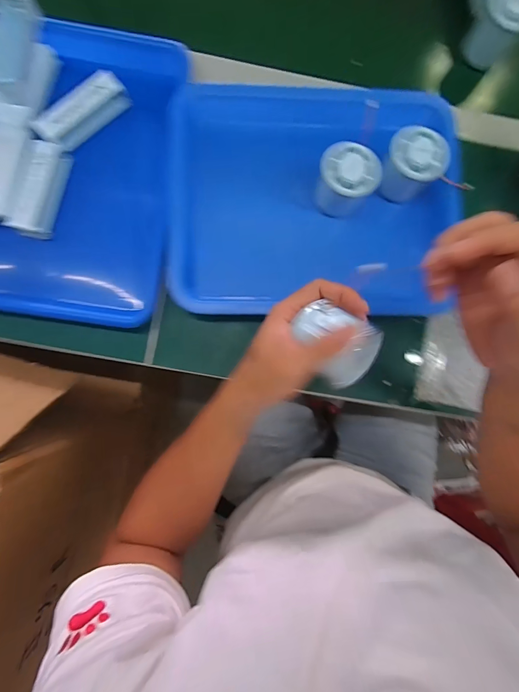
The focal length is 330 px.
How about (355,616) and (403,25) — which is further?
(403,25)

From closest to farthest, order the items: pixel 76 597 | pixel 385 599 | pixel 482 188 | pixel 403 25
pixel 385 599, pixel 76 597, pixel 482 188, pixel 403 25

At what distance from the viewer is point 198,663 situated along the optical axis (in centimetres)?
18.8

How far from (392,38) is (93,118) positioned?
60.7 cm

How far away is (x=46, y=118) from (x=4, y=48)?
7.5 cm

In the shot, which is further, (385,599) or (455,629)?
(385,599)

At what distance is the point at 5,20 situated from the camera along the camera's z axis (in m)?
0.350

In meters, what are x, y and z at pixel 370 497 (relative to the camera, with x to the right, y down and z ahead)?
(0.122, 0.167, 0.366)

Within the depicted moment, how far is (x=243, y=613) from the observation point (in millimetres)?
213

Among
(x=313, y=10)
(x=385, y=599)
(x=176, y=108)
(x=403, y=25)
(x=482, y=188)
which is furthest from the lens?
(x=313, y=10)

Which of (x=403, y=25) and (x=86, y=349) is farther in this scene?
(x=403, y=25)

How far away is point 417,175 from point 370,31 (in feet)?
1.743

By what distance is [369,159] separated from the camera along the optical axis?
35.1 cm

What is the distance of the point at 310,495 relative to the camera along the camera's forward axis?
1.239ft

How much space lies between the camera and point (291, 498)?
1.268 ft

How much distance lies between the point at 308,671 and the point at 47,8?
1.032 meters

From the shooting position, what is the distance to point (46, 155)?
14.22 inches

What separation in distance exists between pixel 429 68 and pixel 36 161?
683 mm

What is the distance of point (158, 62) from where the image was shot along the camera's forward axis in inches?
15.74

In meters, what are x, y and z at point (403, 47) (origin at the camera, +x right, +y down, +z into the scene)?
(0.273, -0.564, 0.626)

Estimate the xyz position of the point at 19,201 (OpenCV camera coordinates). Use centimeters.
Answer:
(-26.0, -15.7, 35.9)

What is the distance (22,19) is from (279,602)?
0.600 meters

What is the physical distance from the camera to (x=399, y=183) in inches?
15.57
